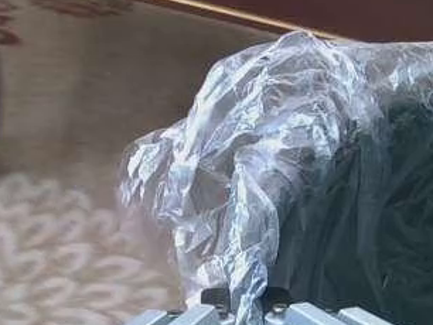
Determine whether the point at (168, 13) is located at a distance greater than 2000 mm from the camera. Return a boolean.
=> false
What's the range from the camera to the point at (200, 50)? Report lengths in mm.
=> 1175 mm
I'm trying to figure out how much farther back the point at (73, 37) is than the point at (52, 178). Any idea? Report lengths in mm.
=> 295 mm
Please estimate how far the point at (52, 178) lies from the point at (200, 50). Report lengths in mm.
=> 516 mm
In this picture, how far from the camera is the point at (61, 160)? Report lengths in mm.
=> 804 mm
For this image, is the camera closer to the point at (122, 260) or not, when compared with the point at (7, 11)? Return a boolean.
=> true
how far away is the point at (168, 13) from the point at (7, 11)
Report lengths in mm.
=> 354 mm
